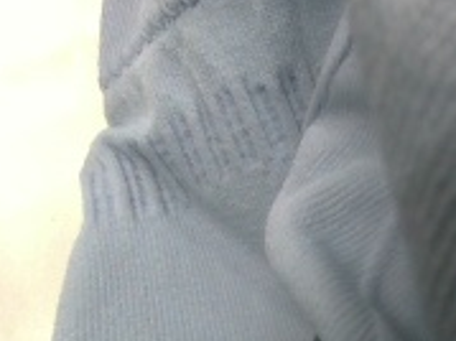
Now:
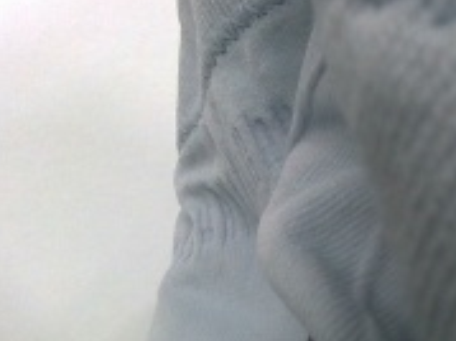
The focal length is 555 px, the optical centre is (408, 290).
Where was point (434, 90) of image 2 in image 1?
moved
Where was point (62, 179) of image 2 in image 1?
out of view
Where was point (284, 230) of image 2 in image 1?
moved
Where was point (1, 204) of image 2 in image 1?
out of view
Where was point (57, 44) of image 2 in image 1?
out of view
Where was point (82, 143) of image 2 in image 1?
out of view
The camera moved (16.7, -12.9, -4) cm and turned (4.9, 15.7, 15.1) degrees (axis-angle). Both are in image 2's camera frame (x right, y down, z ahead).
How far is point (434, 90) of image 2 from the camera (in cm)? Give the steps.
In image 1: it moved, so can't triangulate
Depth by eye ~ 6.7 cm
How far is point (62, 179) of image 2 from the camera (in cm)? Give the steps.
In image 1: out of view, so can't triangulate
Depth by eye ~ 24.3 cm
